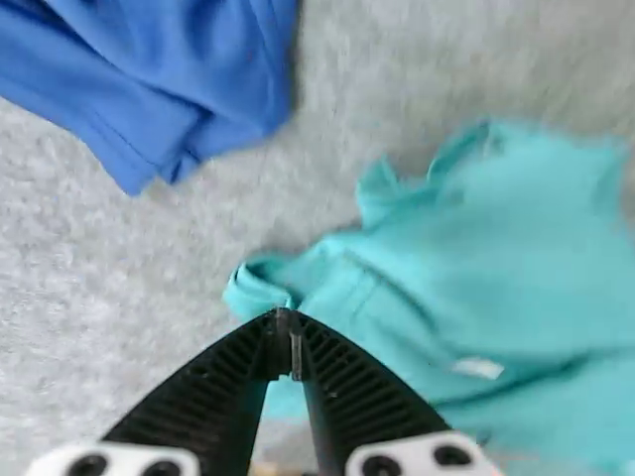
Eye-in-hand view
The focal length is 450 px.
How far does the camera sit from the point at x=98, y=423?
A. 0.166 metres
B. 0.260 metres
B.
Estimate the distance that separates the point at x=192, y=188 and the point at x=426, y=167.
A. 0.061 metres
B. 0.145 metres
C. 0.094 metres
C.
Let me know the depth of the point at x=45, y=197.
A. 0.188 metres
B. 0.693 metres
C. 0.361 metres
A.
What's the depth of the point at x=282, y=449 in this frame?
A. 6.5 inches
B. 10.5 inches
B.
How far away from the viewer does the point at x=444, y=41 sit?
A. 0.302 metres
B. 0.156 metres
B.
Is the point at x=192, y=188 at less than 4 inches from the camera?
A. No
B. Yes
A.
